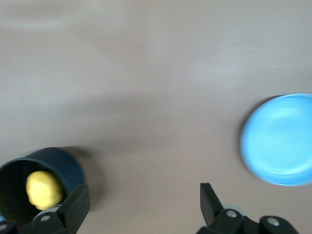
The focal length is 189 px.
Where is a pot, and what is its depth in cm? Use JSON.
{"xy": [54, 166], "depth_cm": 36.3}
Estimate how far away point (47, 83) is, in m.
0.424
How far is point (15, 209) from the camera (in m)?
0.411
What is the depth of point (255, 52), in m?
0.385
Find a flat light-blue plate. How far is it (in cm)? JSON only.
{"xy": [280, 139], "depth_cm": 40.2}
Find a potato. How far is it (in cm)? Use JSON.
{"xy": [44, 189], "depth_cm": 39.9}
